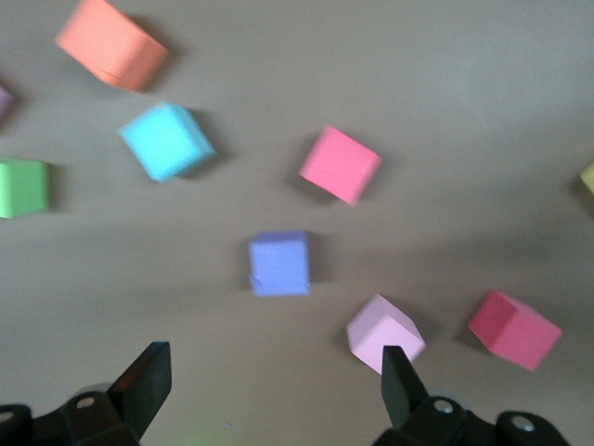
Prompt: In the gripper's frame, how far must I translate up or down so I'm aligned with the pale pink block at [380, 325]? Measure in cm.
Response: The gripper should go 7.2 cm down.

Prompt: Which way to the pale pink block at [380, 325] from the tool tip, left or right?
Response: Right, I think.

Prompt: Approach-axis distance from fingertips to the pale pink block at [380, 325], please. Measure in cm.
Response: Close to 24.1 cm.

